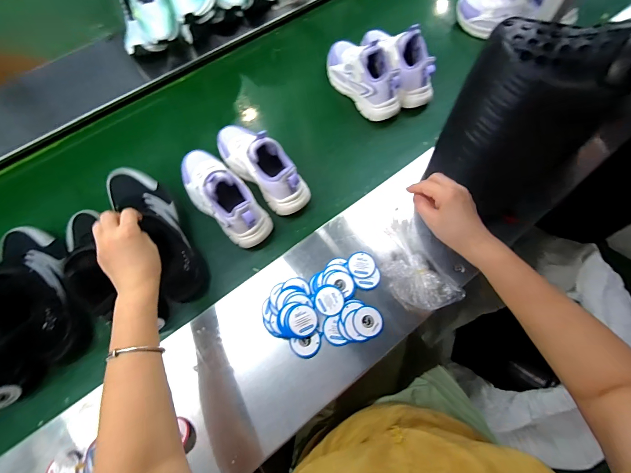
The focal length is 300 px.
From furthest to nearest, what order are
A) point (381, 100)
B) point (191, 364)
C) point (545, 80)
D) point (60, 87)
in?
1. point (60, 87)
2. point (381, 100)
3. point (191, 364)
4. point (545, 80)

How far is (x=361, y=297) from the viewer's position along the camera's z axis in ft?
1.648

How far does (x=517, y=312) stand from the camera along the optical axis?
0.376 metres

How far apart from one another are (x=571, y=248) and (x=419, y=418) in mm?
717

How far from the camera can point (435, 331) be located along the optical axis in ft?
2.899

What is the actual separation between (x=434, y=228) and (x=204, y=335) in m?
0.438

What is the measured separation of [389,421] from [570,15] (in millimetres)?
995

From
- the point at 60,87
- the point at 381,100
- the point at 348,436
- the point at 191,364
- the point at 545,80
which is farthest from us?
the point at 60,87

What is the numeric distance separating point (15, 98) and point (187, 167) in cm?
184.8

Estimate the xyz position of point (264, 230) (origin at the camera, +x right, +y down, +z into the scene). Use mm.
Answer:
(-94, -11, 562)

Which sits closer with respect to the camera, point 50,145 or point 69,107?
point 50,145

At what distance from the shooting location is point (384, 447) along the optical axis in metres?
0.350

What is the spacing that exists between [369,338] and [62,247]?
1.886ft

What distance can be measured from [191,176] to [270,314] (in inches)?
12.17

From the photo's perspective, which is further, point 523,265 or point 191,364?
point 191,364

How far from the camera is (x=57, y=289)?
1.661ft

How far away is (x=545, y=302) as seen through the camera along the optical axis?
34.2 cm

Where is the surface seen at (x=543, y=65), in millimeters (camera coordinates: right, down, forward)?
(265, -198, 353)

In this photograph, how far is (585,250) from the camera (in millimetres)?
834

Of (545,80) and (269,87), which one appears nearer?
(545,80)

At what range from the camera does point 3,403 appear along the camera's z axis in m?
0.461

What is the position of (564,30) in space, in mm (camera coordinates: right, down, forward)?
(288, -238, 352)

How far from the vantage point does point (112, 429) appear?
30.8cm
